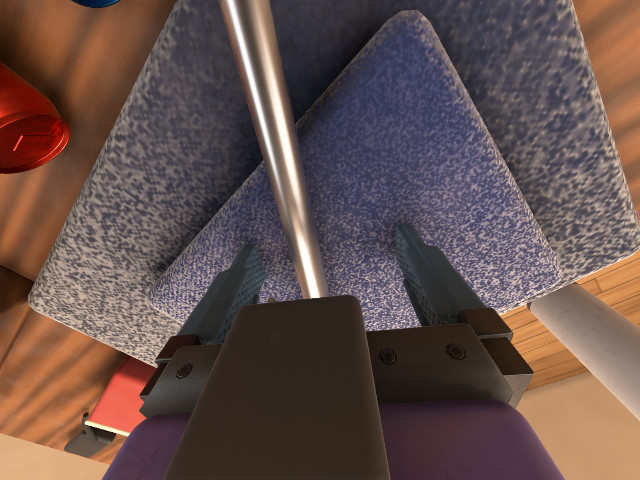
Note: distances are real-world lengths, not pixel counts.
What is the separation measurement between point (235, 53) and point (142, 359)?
0.35 meters

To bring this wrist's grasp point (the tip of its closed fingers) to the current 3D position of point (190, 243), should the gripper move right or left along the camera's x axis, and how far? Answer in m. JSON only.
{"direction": "left", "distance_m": 0.105}

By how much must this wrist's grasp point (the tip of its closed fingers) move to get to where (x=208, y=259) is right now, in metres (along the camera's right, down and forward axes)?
(-0.087, 0.007, 0.010)

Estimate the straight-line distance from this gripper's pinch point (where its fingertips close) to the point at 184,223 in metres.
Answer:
0.12

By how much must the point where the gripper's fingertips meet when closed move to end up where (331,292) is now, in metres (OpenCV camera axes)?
(0.005, 0.034, 0.022)

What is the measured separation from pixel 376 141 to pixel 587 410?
2318 mm

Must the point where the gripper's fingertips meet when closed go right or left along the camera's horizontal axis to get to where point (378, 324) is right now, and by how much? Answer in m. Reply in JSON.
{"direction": "right", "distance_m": 0.047}

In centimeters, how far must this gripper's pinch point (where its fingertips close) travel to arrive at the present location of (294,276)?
3.5

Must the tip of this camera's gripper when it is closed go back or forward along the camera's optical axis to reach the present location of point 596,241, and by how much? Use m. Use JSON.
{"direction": "forward", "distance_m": 0.023}

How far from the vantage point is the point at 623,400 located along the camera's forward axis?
15.15 inches

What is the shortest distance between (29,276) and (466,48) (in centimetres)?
46.9

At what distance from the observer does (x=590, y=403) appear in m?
1.39

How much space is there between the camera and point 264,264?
168 mm

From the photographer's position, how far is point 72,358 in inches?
13.71

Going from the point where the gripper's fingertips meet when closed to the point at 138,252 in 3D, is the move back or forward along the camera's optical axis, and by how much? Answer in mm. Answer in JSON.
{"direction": "forward", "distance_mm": 42}

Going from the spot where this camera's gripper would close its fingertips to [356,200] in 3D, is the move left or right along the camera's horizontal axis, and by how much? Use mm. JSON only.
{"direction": "right", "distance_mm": 18}

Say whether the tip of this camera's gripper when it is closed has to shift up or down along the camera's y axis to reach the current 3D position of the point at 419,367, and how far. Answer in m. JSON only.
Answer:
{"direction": "down", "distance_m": 0.025}

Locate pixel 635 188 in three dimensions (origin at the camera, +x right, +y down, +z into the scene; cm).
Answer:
(26.9, -4.4, 19.2)

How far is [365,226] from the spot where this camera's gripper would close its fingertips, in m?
0.03

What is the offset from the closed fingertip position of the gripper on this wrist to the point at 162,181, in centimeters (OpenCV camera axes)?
(-12.1, -5.1, 0.9)
